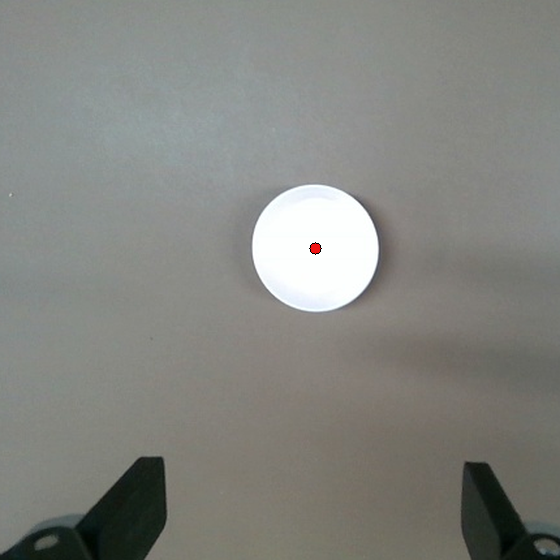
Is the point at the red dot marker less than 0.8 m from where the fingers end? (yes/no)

Yes.

